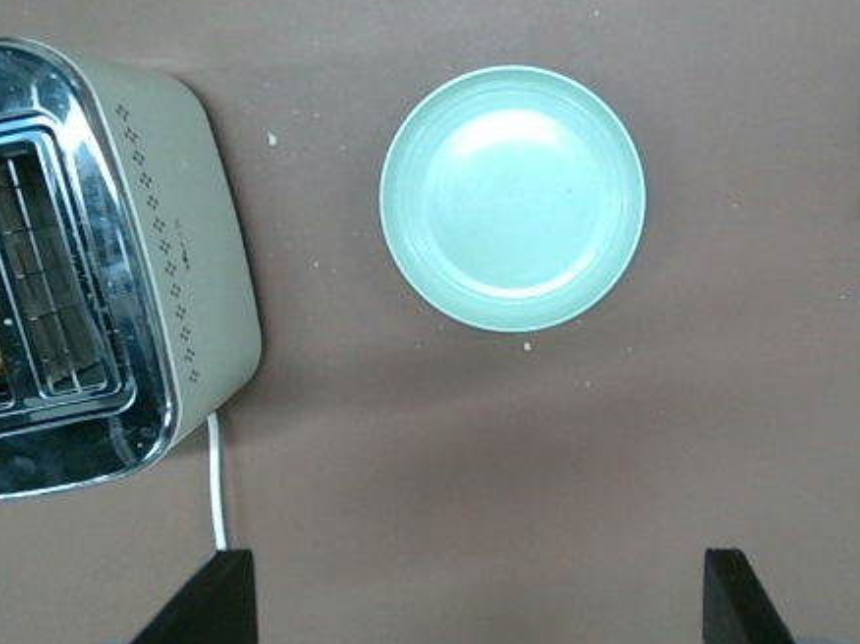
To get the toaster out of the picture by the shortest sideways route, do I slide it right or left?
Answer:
Left.
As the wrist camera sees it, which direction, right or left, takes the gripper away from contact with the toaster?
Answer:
Right.
